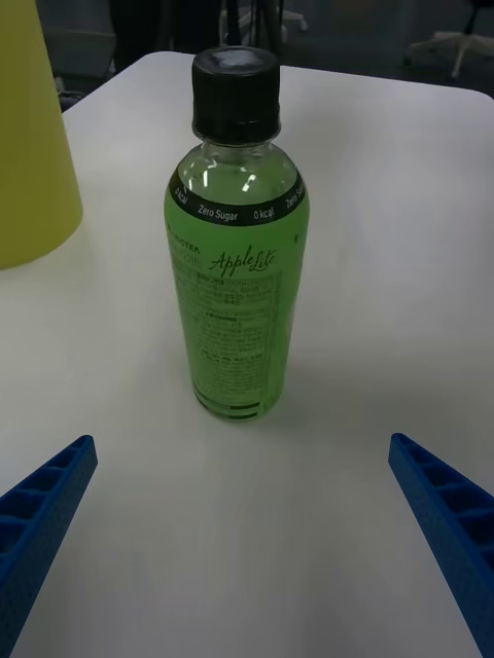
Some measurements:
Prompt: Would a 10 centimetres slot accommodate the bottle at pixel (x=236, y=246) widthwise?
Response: Yes.

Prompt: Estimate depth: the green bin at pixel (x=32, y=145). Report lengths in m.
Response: Estimated at 0.320 metres.

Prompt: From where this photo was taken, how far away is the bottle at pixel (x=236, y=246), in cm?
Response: Close to 15.5 centimetres.

